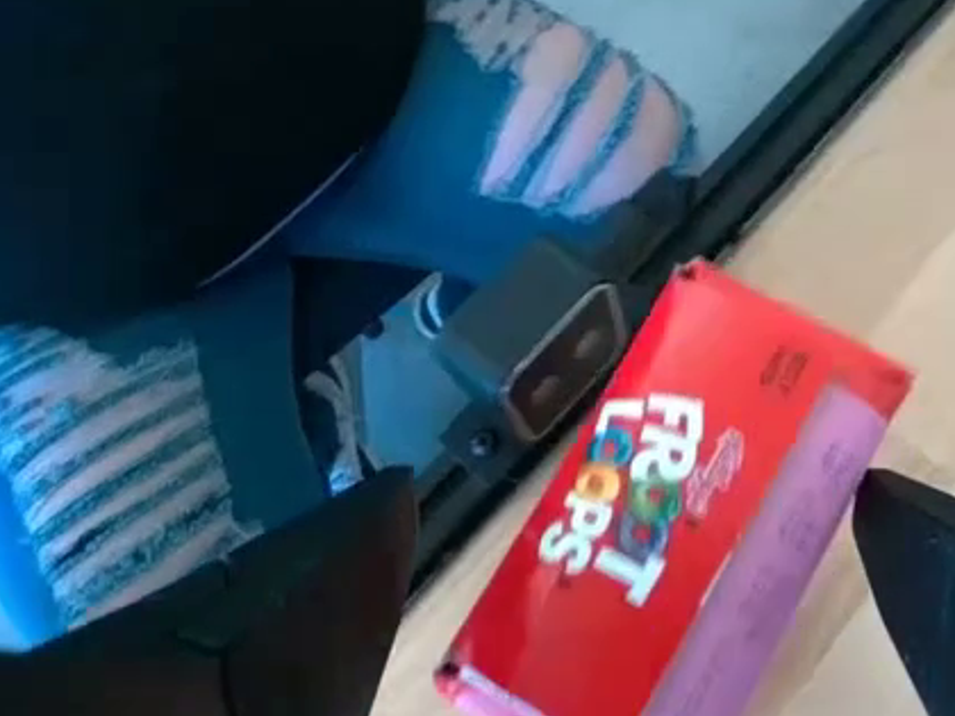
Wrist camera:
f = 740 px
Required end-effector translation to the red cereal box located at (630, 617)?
left: 0.3 cm; down: 0.7 cm; back: 1.7 cm

